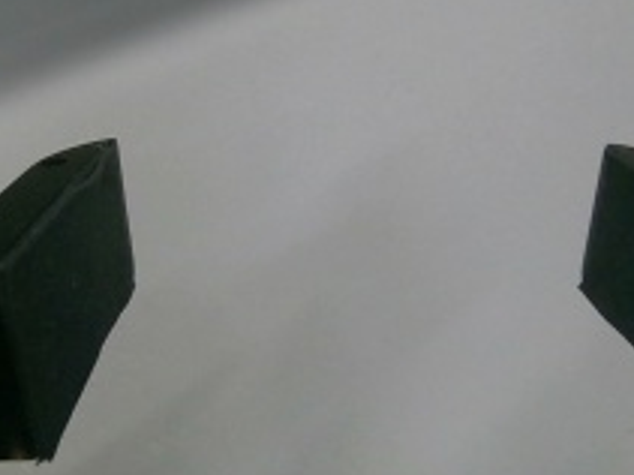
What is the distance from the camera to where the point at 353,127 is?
7.77 inches

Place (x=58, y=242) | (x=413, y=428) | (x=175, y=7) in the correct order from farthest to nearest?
(x=175, y=7) → (x=413, y=428) → (x=58, y=242)

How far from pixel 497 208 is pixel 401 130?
0.122 feet

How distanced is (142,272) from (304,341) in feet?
0.146

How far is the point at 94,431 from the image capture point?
0.482 feet

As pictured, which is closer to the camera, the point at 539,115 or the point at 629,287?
the point at 629,287

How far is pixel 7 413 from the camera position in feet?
0.254

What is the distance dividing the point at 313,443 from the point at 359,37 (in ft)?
0.428

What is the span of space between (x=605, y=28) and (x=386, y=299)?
144 mm

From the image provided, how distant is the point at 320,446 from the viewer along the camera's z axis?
15.4cm

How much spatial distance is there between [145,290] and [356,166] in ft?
0.228

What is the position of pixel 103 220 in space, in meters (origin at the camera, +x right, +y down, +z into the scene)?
(-0.032, -0.003, 0.098)

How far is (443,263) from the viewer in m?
0.181

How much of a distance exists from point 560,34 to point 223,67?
0.405 ft

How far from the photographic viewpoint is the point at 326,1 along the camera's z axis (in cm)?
22.0

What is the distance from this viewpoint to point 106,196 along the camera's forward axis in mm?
99

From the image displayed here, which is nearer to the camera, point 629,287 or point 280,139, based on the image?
point 629,287

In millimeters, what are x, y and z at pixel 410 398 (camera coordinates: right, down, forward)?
(23, 39, 162)

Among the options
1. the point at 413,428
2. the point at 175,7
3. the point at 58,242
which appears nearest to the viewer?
the point at 58,242

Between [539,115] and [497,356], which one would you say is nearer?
[497,356]

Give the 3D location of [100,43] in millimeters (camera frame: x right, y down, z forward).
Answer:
(-66, -59, 196)

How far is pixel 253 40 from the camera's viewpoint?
207mm

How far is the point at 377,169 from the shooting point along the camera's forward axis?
19.1cm
